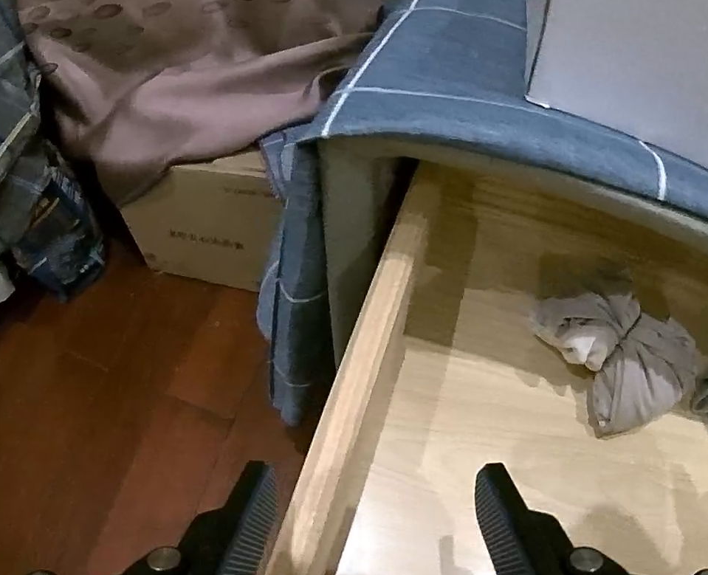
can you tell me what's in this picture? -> an open wooden drawer with a knotted grey cloth bundle inside, under a piece of furniture covered in blue cloth, with a box and a reddish wood floor off to the left.
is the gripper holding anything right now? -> no, its fingers are open with nothing between them that it's gripping.
I want the one farther from the camera, the spot at pixel (254, 321) or the spot at pixel (454, 469). -> the spot at pixel (254, 321)
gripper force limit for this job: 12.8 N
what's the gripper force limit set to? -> 12.8 N
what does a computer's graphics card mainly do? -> renders images for the display
The spot at pixel (490, 26) closer than 10 centimeters to the lens? Write 1 for yes and 0 for no. -> 0
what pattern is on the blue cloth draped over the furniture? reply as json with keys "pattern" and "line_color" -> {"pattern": "checked", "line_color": "white"}
Let me know the depth of the wooden floor at (86, 429). -> ~55.2 centimeters
